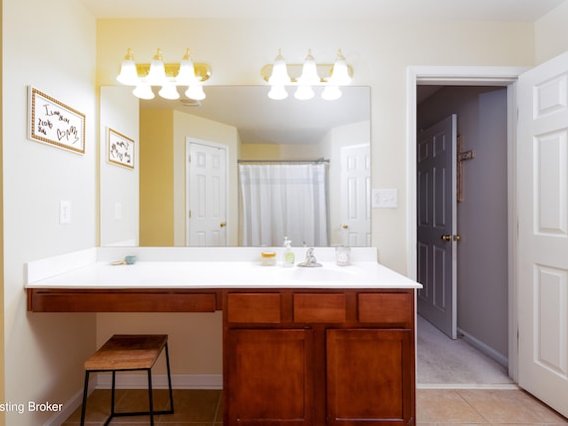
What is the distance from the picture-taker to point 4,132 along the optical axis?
125 centimetres

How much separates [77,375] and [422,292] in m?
3.13

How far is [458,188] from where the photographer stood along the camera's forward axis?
2.88m

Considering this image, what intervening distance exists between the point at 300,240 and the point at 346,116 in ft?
2.85

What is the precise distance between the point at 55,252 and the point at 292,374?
137 centimetres

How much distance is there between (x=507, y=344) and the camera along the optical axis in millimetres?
2339

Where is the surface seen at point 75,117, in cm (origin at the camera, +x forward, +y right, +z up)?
(171, -120, 55)

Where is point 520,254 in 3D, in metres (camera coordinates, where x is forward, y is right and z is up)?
(2.04, 1.51, -0.27)

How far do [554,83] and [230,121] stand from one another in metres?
1.91

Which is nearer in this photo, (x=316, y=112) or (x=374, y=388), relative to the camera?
(x=374, y=388)

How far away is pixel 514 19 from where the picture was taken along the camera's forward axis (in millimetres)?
2049

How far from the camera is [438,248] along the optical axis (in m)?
3.04

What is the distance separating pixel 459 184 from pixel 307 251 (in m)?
1.80

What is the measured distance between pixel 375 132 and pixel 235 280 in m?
1.32

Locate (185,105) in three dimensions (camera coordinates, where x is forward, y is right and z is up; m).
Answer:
(1.99, -0.65, 0.71)

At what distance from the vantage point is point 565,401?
1759 millimetres

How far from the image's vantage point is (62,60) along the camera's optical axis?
1.61m

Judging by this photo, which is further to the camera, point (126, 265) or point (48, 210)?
point (126, 265)

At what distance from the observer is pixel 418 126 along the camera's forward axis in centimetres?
376

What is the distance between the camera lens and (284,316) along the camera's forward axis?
1.43m

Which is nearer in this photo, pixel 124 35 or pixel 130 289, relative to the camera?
pixel 130 289
